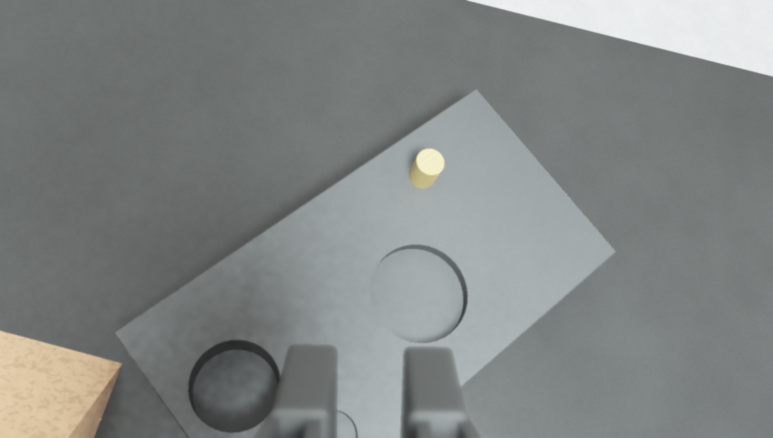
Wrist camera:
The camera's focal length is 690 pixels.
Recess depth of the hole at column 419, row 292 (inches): 0.2
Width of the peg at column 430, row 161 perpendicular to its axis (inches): 0.4
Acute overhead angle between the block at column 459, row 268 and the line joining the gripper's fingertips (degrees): 40
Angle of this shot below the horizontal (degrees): 68
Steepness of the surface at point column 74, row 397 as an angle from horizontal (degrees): 53
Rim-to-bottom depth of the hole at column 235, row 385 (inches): 0.9
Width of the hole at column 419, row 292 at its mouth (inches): 1.4
